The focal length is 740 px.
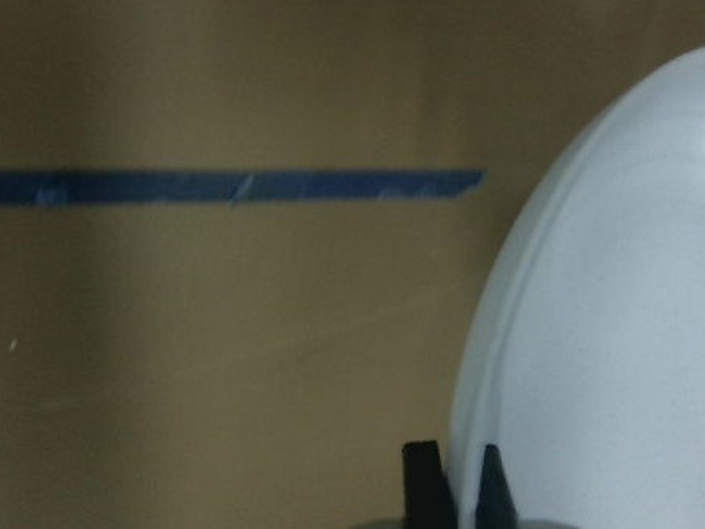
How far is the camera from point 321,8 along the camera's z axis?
20.2 centimetres

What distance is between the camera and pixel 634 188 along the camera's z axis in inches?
7.17

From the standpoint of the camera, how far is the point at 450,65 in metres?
0.221

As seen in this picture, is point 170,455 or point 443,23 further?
point 170,455

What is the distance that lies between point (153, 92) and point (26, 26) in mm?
34

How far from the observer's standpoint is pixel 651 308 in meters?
0.196

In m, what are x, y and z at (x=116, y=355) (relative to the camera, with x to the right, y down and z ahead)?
(-0.073, 0.028, 0.235)

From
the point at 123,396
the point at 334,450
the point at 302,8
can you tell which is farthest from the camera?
the point at 334,450

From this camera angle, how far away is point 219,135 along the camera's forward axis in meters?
0.211

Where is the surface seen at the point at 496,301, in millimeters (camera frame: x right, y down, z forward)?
(30, 8, 150)

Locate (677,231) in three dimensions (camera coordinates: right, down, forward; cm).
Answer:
(8.7, -0.9, 19.2)

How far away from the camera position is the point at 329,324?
9.98 inches

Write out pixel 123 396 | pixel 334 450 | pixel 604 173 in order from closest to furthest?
1. pixel 604 173
2. pixel 123 396
3. pixel 334 450

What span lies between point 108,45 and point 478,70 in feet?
0.351

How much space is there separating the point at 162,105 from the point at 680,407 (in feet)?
0.549

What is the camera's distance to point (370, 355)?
265 mm

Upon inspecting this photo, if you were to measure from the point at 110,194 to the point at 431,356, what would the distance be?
0.128m

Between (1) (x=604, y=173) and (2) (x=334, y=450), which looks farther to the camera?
(2) (x=334, y=450)

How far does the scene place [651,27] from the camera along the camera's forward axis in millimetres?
234

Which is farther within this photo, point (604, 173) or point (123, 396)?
point (123, 396)

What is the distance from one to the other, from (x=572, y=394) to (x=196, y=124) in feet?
0.411

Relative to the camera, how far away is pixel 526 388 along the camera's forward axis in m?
0.180

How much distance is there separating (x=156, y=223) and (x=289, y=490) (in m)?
0.122
